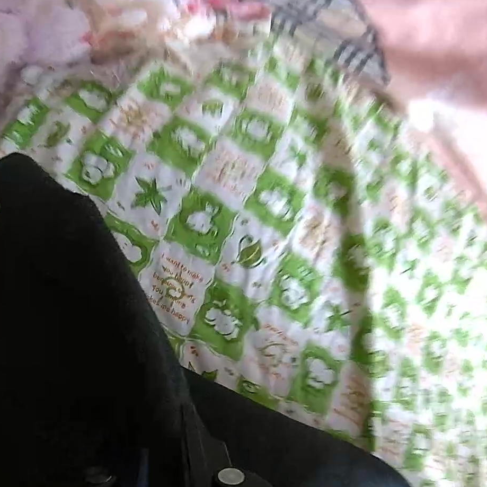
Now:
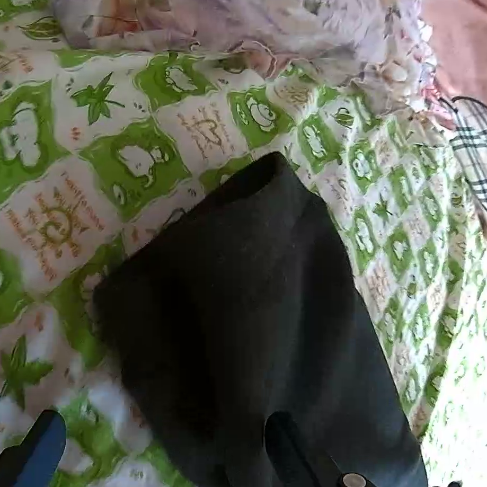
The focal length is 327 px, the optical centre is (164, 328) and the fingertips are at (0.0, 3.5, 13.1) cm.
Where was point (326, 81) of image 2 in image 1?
[22, 116]
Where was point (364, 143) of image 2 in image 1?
[93, 138]
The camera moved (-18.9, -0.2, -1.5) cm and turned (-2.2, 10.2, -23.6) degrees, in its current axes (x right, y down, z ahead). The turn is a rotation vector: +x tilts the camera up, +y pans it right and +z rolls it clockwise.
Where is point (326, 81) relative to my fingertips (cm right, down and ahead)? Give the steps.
Same point in image 1: (22, 116)
Lens distortion: too large to triangulate
Depth ≈ 17.9 cm
Right of the camera ≈ 12.8 cm
Down from the camera ≈ -19.5 cm
Offset = (right, down, depth) − fingertips = (12.8, -19.5, 17.9) − (0.0, 3.5, 13.1) = (12.8, -23.0, 4.8) cm
Between the fingers? no
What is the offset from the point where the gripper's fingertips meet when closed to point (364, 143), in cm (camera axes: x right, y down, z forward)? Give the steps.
Same point in image 1: (93, 138)
Lens distortion: too large to triangulate
Depth ≈ 20.2 cm
Right of the camera ≈ 16.7 cm
Down from the camera ≈ -15.4 cm
Offset = (right, down, depth) − fingertips = (16.7, -15.4, 20.2) − (0.0, 3.5, 13.1) = (16.7, -18.9, 7.1) cm
Between the fingers? no
